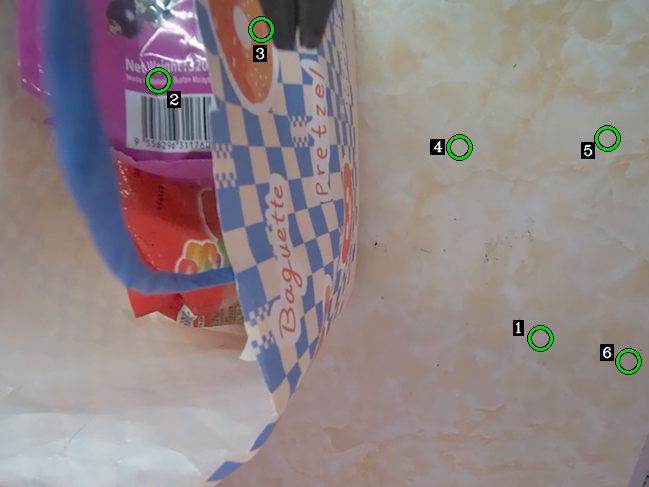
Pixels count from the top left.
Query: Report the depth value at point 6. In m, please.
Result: approx. 0.375 m
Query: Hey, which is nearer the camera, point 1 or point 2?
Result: point 2
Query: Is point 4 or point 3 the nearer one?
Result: point 3
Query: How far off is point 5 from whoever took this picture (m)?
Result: approx. 0.345 m
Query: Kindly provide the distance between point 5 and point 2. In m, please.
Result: approx. 0.335 m
